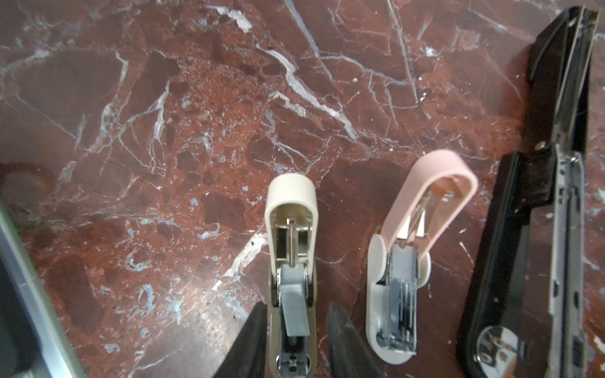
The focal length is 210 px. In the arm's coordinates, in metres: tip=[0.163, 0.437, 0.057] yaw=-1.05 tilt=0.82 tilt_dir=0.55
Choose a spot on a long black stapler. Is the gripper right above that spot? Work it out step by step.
Long black stapler: at (540, 177)
Where the gripper would land: (293, 306)
Offset right in the picture: about 0.159 m
Offset up in the picture: about 0.069 m
Picture right, in the arm's axes = (cos(yaw), sin(yaw)) = (cos(-1.05), sin(-1.05)) = (0.498, -0.867)
Picture up, in the arm's axes = (-sin(yaw), cos(yaw)) = (0.867, 0.498)
Move = offset right * picture right + offset up * picture up = 0.159 * (0.498, -0.867) + 0.069 * (0.867, 0.498) = (0.139, -0.103) m
New position = tip + move = (0.163, 0.437) + (0.139, -0.103) = (0.302, 0.334) m
Length of the move = sqrt(0.139^2 + (-0.103)^2) = 0.173 m
Lined up (within 0.02 m)? 0.173 >= 0.02, so no
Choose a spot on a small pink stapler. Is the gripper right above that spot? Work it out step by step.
Small pink stapler: at (440, 185)
Where the gripper would land: (293, 306)
Offset right in the picture: about 0.066 m
Offset up in the picture: about 0.050 m
Picture right, in the arm's axes = (cos(yaw), sin(yaw)) = (cos(-1.05), sin(-1.05)) = (0.498, -0.867)
Picture up, in the arm's axes = (-sin(yaw), cos(yaw)) = (0.867, 0.498)
Move = offset right * picture right + offset up * picture up = 0.066 * (0.498, -0.867) + 0.050 * (0.867, 0.498) = (0.076, -0.032) m
New position = tip + move = (0.163, 0.437) + (0.076, -0.032) = (0.239, 0.405) m
Length of the move = sqrt(0.076^2 + (-0.032)^2) = 0.082 m
Lined up (within 0.02 m)? 0.082 >= 0.02, so no
